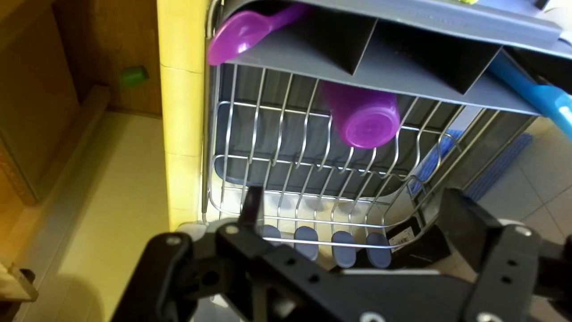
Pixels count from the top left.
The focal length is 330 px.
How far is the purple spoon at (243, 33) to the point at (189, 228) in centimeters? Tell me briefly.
That's roughly 49.2cm.
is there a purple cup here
Yes.
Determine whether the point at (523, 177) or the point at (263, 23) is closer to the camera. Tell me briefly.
the point at (263, 23)
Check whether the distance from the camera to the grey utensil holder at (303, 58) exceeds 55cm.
No.
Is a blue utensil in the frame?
Yes.
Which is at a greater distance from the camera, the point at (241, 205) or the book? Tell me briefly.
This image doesn't seem to have a book in it.
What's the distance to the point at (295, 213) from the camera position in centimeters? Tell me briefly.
About 52.6cm from the camera.
